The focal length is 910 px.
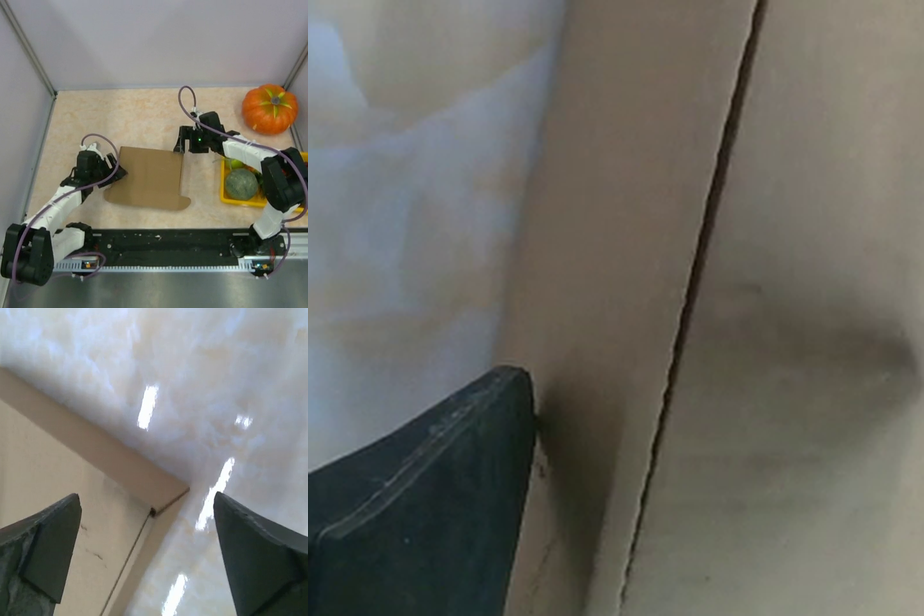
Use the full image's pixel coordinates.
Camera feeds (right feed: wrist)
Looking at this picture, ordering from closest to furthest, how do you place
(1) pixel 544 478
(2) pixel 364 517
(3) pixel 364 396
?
1. (2) pixel 364 517
2. (1) pixel 544 478
3. (3) pixel 364 396

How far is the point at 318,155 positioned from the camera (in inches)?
6.33

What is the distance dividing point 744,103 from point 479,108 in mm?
64

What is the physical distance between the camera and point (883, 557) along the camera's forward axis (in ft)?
0.511

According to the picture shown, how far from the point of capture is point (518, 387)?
0.468 feet

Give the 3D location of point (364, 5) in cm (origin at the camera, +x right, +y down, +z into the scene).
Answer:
(-4.2, -5.1, 15.7)

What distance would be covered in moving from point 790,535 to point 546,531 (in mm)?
39

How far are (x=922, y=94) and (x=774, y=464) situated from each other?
2.42 inches

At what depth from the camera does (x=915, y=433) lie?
0.152 m

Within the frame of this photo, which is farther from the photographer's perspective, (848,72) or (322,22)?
(322,22)

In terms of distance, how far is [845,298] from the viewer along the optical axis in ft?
0.451

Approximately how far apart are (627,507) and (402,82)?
8.5 cm

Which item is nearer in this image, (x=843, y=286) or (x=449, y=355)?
(x=843, y=286)

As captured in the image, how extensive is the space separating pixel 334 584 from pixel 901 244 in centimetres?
9.6

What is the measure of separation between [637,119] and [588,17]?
3.4 centimetres

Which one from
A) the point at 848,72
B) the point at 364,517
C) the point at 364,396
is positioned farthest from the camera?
the point at 364,396

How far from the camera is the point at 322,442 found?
175mm

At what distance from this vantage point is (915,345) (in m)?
0.147

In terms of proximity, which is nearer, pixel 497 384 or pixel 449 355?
pixel 497 384

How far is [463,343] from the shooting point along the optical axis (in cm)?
18.1

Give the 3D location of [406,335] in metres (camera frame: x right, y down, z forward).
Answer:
(-0.038, 0.005, 0.176)

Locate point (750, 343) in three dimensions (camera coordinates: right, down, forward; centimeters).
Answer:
(2.0, 0.5, 13.2)

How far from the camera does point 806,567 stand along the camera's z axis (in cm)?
14.9
